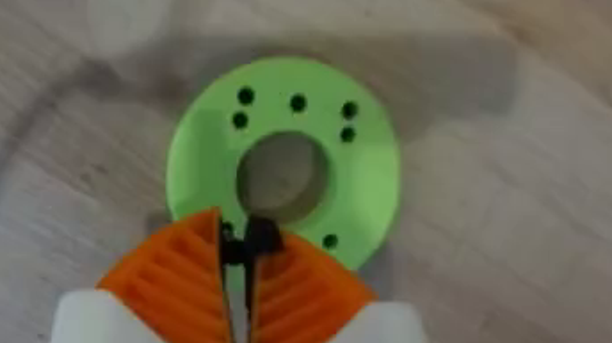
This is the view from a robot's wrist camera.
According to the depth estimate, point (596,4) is 27.3 cm from the camera.
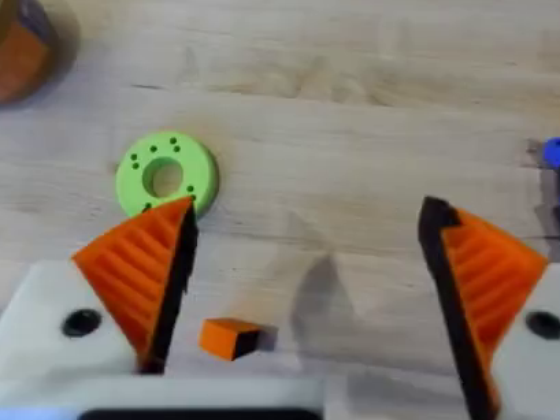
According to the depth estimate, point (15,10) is 43.0 cm from the camera.
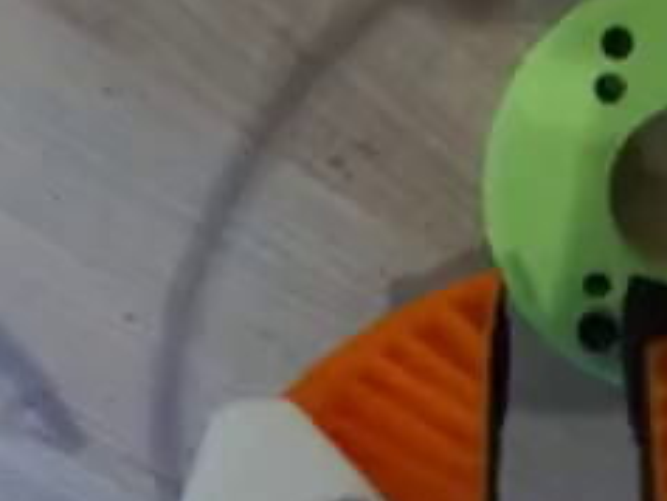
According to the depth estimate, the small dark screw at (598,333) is 21.3 cm from the camera.
